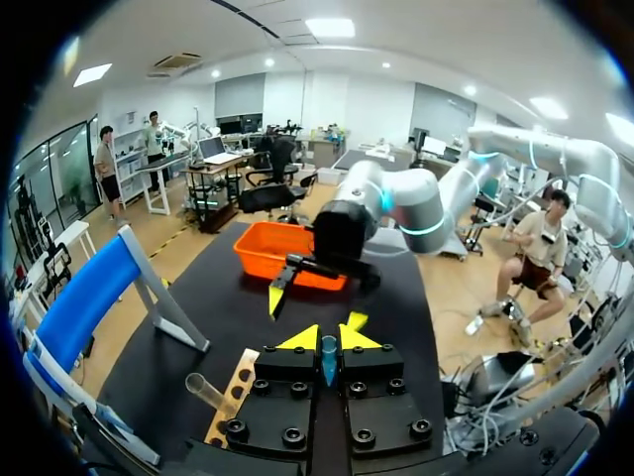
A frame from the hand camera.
measured depth of the surface at (190, 197) (m):
2.46
measured depth of the surface at (369, 90) (m):
3.73
measured depth of the surface at (224, 187) (m):
2.42
measured depth of the surface at (386, 251) (m):
0.69
measured depth of the surface at (206, 336) (m):
0.37
measured depth of the surface at (305, 168) (m):
3.51
